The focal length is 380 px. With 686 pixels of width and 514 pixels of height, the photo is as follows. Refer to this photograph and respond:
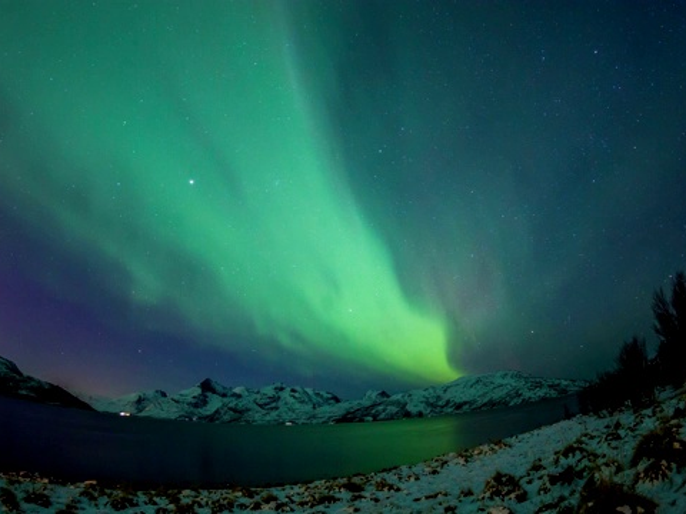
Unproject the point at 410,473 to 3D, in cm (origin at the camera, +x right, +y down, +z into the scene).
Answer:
(384, 1271, 2260)

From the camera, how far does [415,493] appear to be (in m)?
15.9

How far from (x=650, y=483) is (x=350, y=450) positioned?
8113 centimetres

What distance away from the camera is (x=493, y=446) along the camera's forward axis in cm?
2658

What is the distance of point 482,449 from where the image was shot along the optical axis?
2702 centimetres

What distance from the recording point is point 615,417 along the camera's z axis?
18.9 metres

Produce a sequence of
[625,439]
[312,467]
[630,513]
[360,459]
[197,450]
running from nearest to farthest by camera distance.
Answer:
[630,513], [625,439], [312,467], [360,459], [197,450]

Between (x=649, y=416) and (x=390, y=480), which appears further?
(x=390, y=480)

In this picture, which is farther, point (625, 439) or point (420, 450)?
point (420, 450)

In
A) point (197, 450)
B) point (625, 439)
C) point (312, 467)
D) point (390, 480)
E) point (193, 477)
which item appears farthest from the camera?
point (197, 450)

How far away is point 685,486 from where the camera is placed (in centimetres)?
686

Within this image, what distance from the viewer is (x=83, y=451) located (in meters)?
55.8

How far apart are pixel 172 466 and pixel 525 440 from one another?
4599 cm

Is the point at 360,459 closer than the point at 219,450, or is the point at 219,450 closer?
the point at 360,459

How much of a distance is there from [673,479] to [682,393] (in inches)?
410

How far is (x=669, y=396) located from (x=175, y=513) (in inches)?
823

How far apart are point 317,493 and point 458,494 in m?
7.42

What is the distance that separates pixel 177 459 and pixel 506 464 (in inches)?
2302

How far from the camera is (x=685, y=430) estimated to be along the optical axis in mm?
8906

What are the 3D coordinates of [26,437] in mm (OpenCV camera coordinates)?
(-53142, 30102, 59073)

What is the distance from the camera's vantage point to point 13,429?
6738 centimetres

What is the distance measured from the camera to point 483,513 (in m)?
10.1

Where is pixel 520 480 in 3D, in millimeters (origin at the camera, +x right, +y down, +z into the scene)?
(5339, 6806, 11974)
